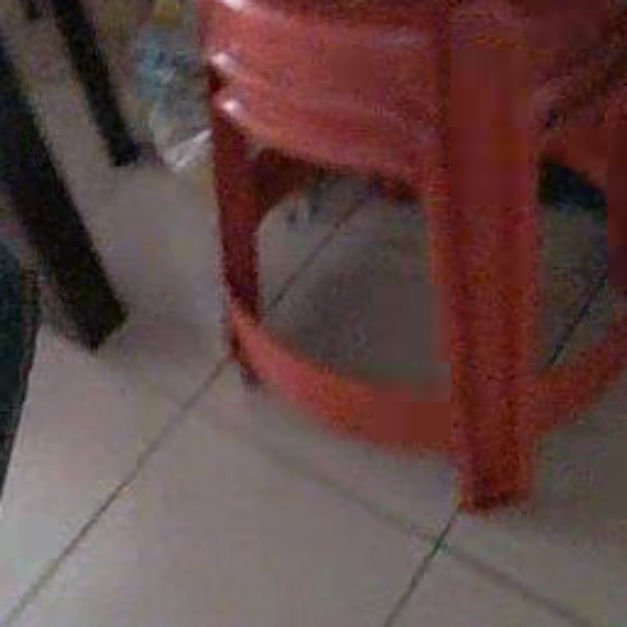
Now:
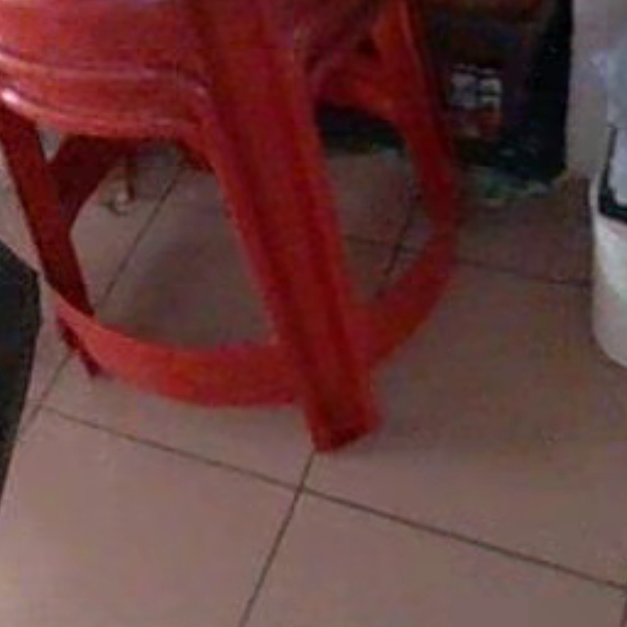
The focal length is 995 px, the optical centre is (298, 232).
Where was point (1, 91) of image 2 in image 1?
[224, 100]
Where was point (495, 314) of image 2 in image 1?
out of view
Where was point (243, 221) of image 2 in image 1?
[440, 270]
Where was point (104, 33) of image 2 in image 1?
[341, 62]
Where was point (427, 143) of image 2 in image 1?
out of view
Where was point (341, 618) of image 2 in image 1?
out of view
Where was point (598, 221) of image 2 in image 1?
out of view
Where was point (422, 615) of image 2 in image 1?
out of view
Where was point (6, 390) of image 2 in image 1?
on the gripper
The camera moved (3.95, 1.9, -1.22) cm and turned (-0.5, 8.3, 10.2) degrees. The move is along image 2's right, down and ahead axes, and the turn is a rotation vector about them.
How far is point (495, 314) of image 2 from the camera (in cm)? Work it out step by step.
Match in image 1: out of view, so can't triangulate
Depth by eye ≈ 93.3 cm
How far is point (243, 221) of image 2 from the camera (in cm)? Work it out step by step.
Match in image 1: (440, 270)
Lens distortion: small
Without the rotation = (440, 270) rotated by (0.5, -8.3, -10.2) degrees = (299, 248)
Parallax in x = 299 − 243 = 56 px
Pixels from centre = 299 − 298 = 1 px
Depth = (focal length × move right − pixels from centre × move ahead) / parallax = (995 × 3.95 − 1 × (-1.22)) / 56 = (3930.25 − (-1.22)) / 56 = 3931.47 / 56 = 70.2 cm
